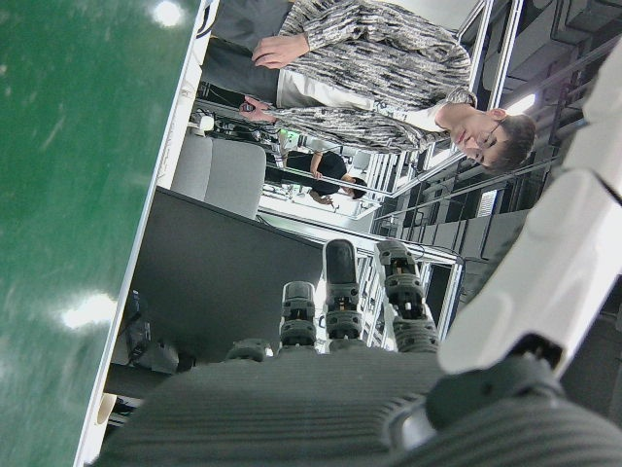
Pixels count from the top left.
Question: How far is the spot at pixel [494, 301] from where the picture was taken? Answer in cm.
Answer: ~8.2 cm

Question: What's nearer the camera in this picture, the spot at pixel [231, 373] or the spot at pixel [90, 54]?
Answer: The spot at pixel [231, 373]

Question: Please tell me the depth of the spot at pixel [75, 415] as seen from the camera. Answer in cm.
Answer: ~26.2 cm

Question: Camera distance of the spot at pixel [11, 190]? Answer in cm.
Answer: ~13.0 cm

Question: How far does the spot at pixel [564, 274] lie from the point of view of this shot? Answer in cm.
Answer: ~7.7 cm

